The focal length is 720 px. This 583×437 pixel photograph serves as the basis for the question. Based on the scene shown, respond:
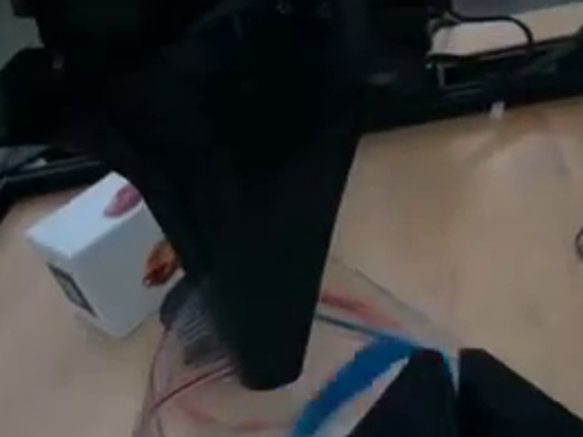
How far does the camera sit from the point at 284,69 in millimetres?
149

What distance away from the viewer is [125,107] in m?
0.164

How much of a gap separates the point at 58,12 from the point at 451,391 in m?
0.124

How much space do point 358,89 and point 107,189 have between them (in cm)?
35.5

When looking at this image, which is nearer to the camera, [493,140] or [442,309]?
[442,309]

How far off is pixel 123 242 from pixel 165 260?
0.033 metres

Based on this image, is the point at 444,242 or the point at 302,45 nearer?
the point at 302,45

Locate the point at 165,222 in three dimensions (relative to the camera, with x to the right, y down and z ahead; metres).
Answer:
(-0.028, 0.001, 0.172)

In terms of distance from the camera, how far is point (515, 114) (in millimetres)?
568

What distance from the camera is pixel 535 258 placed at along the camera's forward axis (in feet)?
1.406

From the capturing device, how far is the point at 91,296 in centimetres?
46.2

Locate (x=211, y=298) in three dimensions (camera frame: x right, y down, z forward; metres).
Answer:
(-0.017, 0.018, 0.165)

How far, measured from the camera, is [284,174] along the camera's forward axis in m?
0.159

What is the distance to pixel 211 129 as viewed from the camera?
0.490 ft

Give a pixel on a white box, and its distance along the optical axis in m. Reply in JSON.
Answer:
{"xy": [103, 249], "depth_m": 0.455}

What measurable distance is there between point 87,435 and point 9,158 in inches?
14.29

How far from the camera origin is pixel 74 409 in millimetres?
443

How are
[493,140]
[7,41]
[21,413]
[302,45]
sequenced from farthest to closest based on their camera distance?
1. [7,41]
2. [493,140]
3. [21,413]
4. [302,45]
